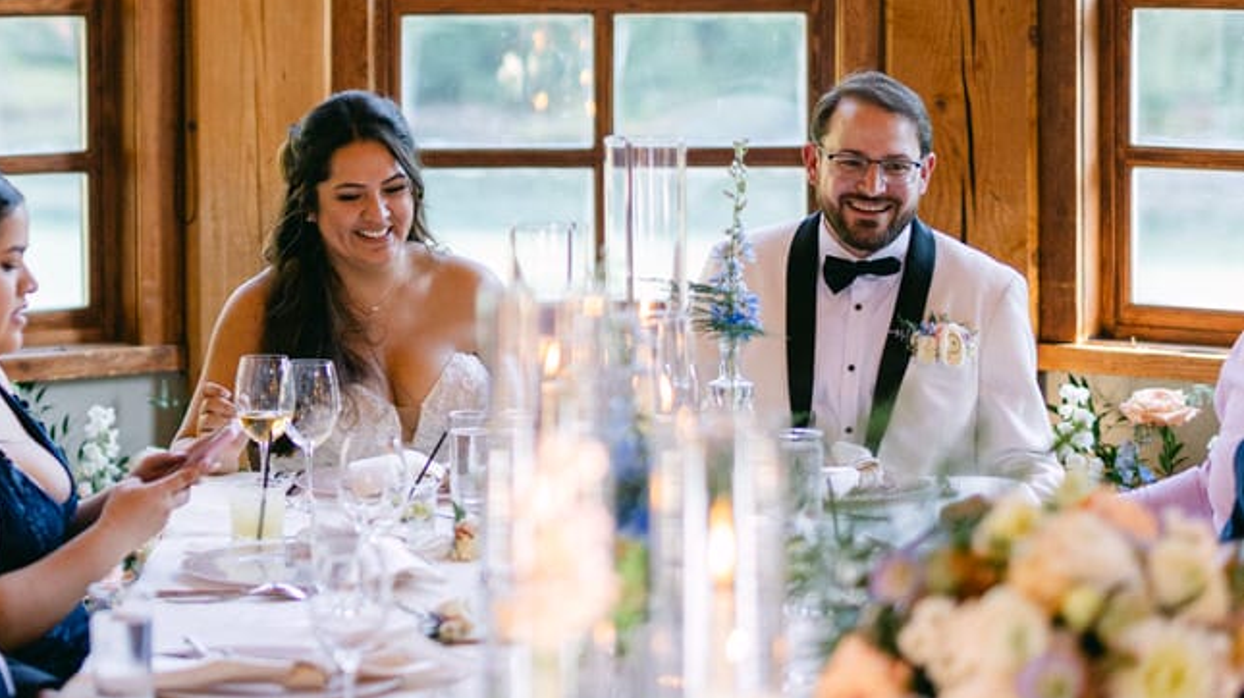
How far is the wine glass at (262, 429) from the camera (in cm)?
351.0
